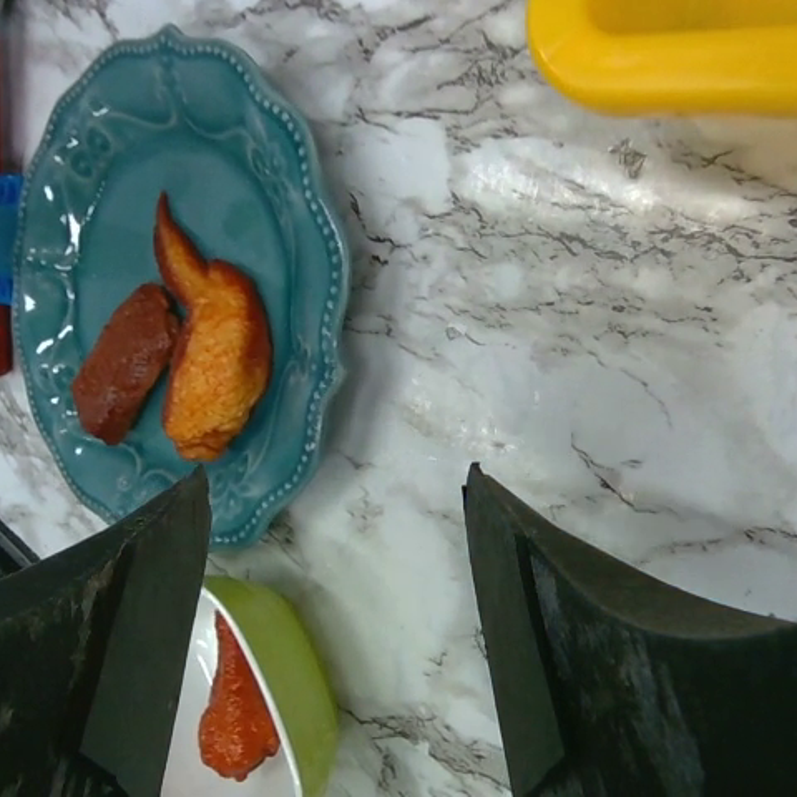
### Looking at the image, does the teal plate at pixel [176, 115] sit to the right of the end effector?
No

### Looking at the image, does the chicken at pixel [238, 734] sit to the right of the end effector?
No

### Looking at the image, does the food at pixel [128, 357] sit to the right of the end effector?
No

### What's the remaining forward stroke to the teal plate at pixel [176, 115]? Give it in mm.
167 millimetres more.

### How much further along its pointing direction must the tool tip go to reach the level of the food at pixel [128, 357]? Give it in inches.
It's 4.1 inches.

